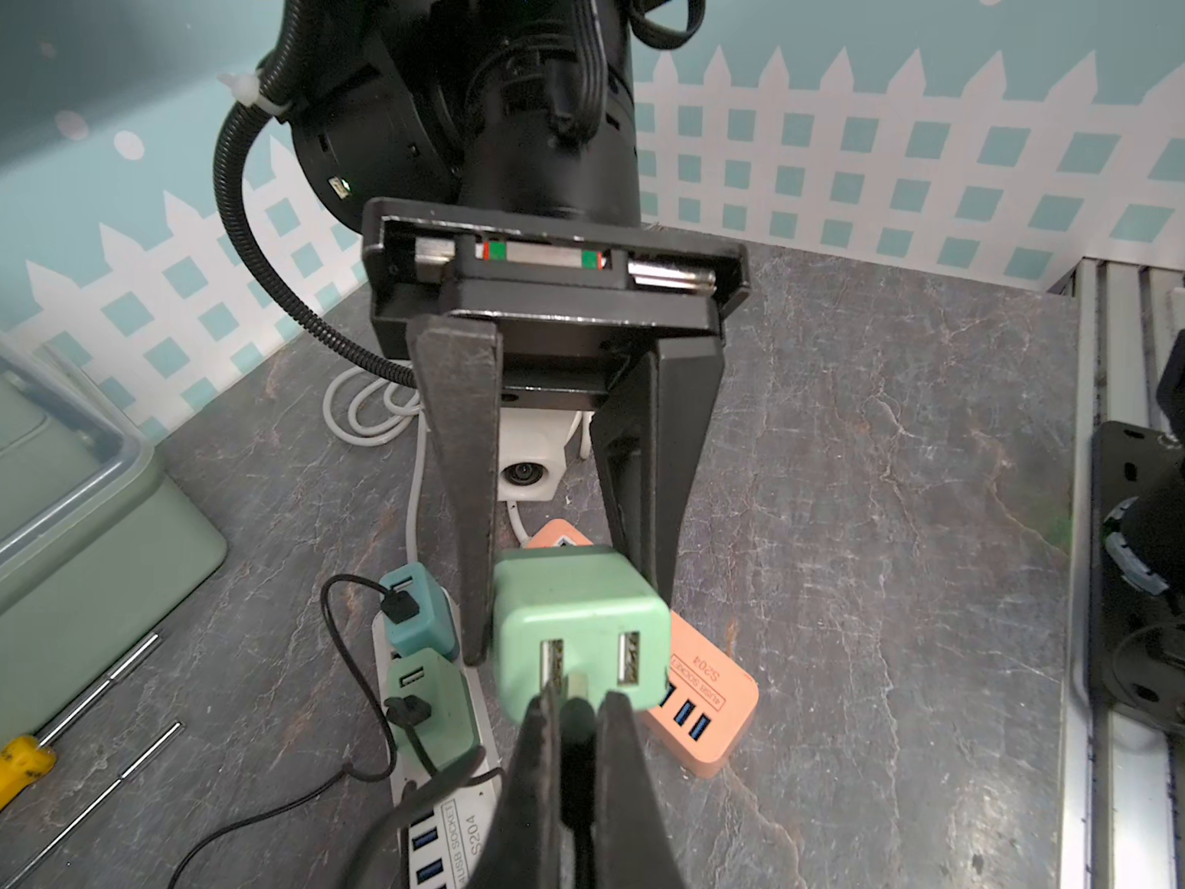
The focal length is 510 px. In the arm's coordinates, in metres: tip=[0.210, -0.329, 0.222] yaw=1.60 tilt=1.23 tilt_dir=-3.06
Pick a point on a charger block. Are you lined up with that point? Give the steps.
Charger block: at (579, 628)
Spot straight below the gripper: (650, 875)
Offset right in the picture ≈ -0.001 m
Offset up in the picture ≈ 0.024 m
Picture right, in the arm's axes = (cos(yaw), sin(yaw)) = (cos(1.60), sin(1.60)) = (-0.029, 1.000)
Picture up, in the arm's axes = (-sin(yaw), cos(yaw)) = (-1.000, -0.029)
Move = offset right · picture right + offset up · picture up = -0.001 · (-0.029, 1.000) + 0.024 · (-1.000, -0.029) = (-0.024, -0.002) m
Goal = tip + move = (0.210, -0.329) + (-0.024, -0.002) = (0.186, -0.331) m
Distance to move = √((-0.024)² + (-0.002)²) = 0.024 m
Lined up (within 0.02 m)? 0.024 ≥ 0.02, so no
